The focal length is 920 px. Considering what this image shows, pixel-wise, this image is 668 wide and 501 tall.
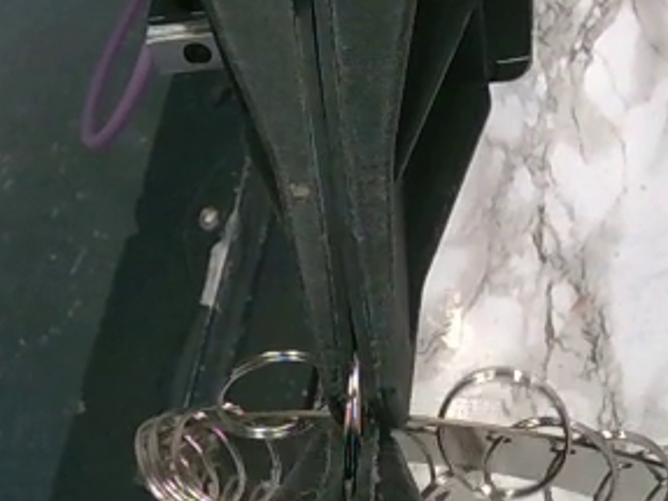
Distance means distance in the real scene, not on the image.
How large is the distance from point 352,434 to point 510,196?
0.32m

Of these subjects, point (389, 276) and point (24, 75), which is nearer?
point (389, 276)

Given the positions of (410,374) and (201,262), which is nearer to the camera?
(410,374)

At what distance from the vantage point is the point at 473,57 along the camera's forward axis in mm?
178

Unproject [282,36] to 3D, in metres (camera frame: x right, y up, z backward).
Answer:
(-0.007, 0.031, -0.136)

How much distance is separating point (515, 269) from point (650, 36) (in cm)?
14.3

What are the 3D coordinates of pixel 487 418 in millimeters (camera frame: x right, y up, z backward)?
(69, -75, -402)

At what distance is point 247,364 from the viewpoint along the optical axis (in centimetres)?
44.8

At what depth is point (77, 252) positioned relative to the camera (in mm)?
515

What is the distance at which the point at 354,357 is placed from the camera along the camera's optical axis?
0.463ft

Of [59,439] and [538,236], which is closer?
[538,236]

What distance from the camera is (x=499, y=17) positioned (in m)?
0.18

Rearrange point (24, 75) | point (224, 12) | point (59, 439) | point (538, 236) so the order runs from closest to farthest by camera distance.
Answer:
point (224, 12)
point (538, 236)
point (59, 439)
point (24, 75)

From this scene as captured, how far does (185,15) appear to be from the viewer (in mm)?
193

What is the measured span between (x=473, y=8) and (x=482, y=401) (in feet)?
0.87

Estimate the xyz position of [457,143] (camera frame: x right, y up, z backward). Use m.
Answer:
(0.024, 0.020, -0.177)

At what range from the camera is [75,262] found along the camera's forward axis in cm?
51.3

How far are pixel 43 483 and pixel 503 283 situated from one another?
249 mm

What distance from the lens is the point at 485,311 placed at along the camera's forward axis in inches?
16.74

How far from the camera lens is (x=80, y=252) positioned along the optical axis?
515 mm

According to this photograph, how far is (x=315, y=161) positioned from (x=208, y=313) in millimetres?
342

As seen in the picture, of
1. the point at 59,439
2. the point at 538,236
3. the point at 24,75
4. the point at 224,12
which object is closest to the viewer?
the point at 224,12
